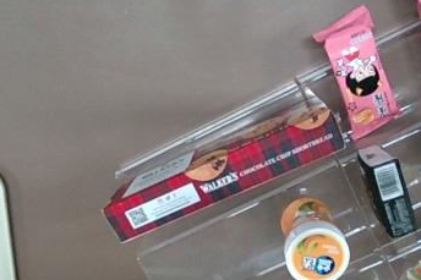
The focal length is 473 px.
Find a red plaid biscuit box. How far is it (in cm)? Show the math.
Location: (223, 177)
Opposite edges: (107, 217), (338, 120)
Size in the image = √((338 - 107)² + (217 - 120)²) = 251 px
Actual size ≈ 24.0 cm
Distance = focal length · actual size / size in the image = 473 · 24.0 / 251 = 45.2 cm
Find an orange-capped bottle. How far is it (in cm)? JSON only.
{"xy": [312, 245], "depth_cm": 39.8}
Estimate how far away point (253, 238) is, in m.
0.57
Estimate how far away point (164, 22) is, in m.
0.53
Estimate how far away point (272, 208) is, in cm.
55.8
